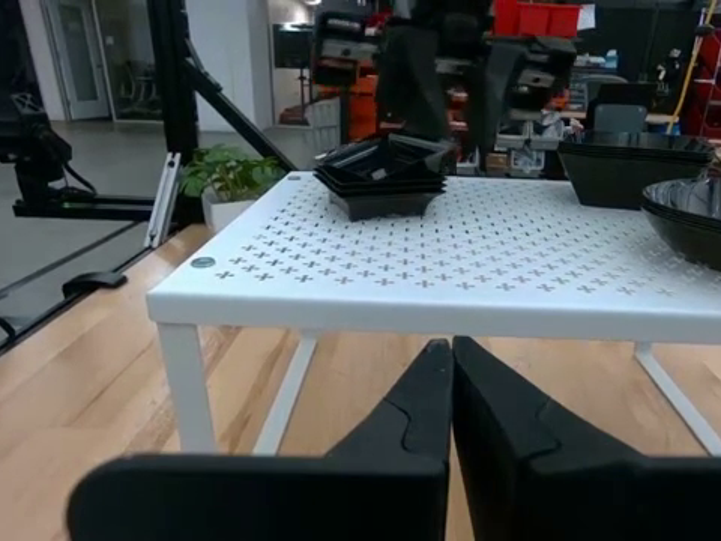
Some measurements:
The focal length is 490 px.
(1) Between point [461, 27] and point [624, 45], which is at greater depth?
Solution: Point [624, 45] is the more distant one.
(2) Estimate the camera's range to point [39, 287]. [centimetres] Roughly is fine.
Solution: Roughly 220 centimetres from the viewpoint.
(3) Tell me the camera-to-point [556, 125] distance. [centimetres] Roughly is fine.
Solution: 198 centimetres or so.
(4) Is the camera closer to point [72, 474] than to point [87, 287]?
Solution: yes
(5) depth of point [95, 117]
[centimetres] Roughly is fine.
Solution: That's 390 centimetres.
